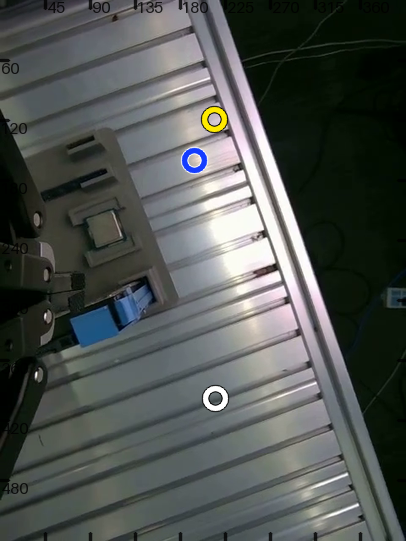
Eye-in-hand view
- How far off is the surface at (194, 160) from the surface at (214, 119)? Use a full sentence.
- The surface at (194, 160) lies at a distance from the surface at (214, 119) of about 5.0 cm.
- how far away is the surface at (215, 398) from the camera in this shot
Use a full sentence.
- The surface at (215, 398) has a depth from the camera of 38.9 cm.
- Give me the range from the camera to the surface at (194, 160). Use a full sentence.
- The photo places the surface at (194, 160) at a depth of 37.6 cm.
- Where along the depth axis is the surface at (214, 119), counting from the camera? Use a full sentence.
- Seen from the camera, the surface at (214, 119) lies at a depth of 37.4 cm.
